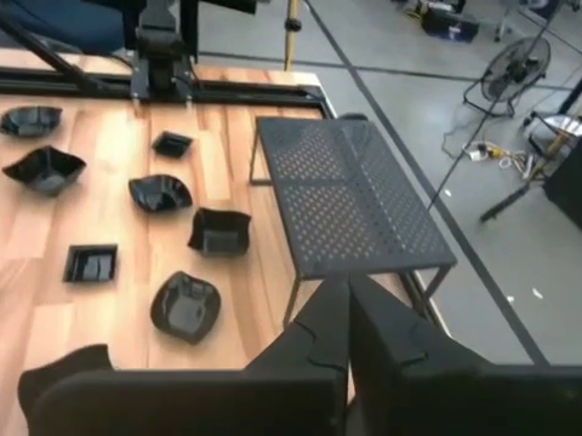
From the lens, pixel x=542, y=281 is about 1.9 m away.
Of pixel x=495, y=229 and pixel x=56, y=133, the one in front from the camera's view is pixel x=56, y=133.
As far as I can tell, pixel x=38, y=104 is 0.8 m from the camera.
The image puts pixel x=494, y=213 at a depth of 2.1 m.
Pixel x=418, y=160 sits 2.4 m from the camera.
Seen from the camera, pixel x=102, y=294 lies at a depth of 0.5 m.
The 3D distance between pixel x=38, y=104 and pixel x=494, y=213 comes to 2.1 m.
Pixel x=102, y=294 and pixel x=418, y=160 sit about 2.2 m from each other.
